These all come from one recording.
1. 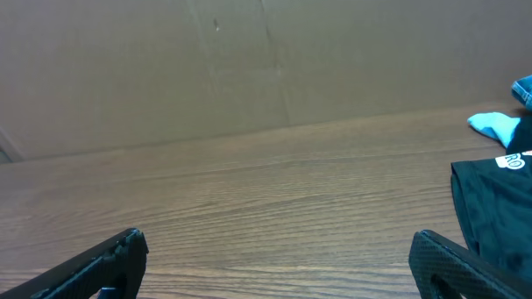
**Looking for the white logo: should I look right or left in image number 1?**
Right

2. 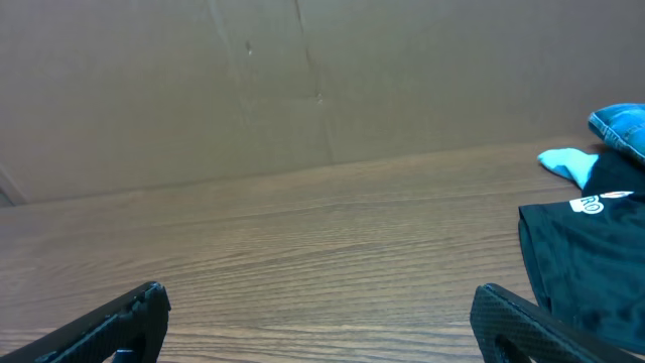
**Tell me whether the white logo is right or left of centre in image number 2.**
Right

